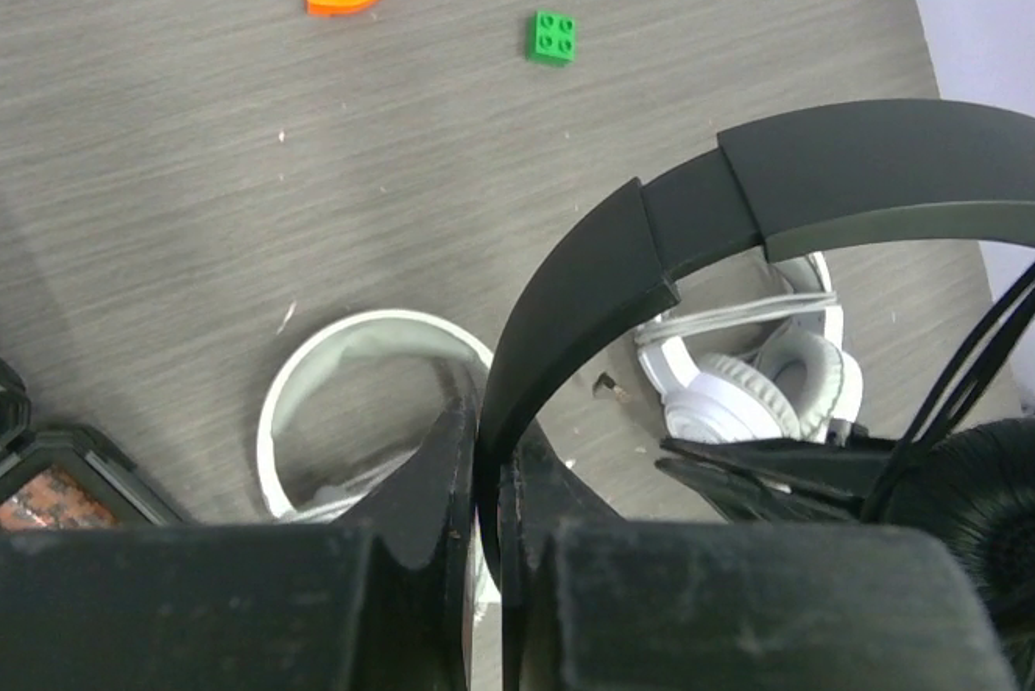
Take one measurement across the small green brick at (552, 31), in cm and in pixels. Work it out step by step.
Actual size ~ 3.9 cm
Opposite edges: (549, 65), (555, 12)
Apparent size = sqrt((555 - 549)**2 + (65 - 12)**2) = 53 px
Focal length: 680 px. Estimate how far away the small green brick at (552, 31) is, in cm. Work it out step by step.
Distance from the camera = focal length * actual size / apparent size = 680 * 3.9 / 53 = 50.0 cm
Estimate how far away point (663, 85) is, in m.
0.566
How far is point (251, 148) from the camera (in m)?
0.453
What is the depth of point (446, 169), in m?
0.500
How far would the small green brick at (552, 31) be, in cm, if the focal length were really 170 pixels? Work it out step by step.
Distance from the camera = focal length * actual size / apparent size = 170 * 3.9 / 53 = 12.5 cm
